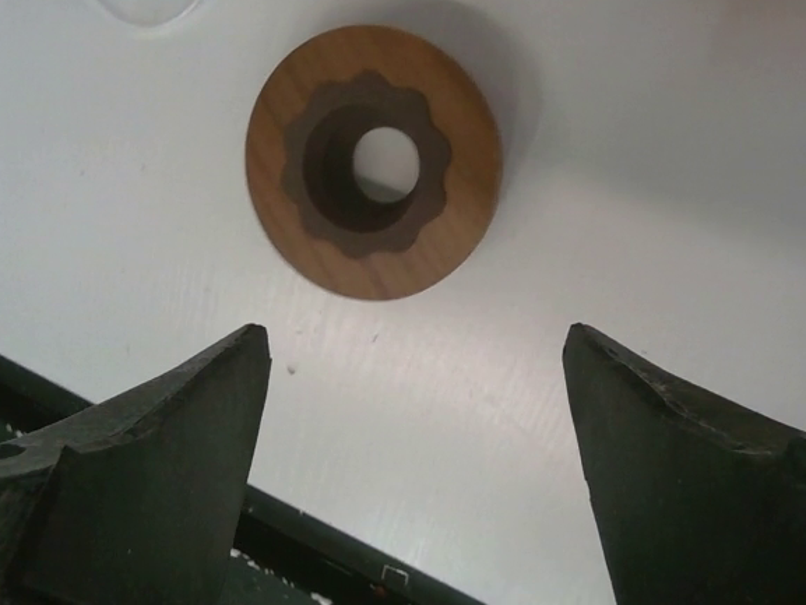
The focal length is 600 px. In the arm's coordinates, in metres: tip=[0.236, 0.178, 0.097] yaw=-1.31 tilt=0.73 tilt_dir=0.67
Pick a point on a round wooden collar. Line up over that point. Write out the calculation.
Round wooden collar: at (366, 80)
Spot straight below the gripper: (499, 260)
Offset right in the picture: about -0.044 m
Offset up in the picture: about 0.067 m
Picture right, in the arm's axes = (cos(yaw), sin(yaw)) = (cos(-1.31), sin(-1.31)) = (0.258, -0.966)
Picture up, in the arm's axes = (-sin(yaw), cos(yaw)) = (0.966, 0.258)
Move = offset right * picture right + offset up * picture up = -0.044 * (0.258, -0.966) + 0.067 * (0.966, 0.258) = (0.053, 0.060) m
Goal = tip + move = (0.236, 0.178) + (0.053, 0.060) = (0.289, 0.238) m
Length of the move = sqrt(0.053^2 + 0.060^2) = 0.080 m
Lined up before moving (within 0.02 m)? 0.080 >= 0.02, so no
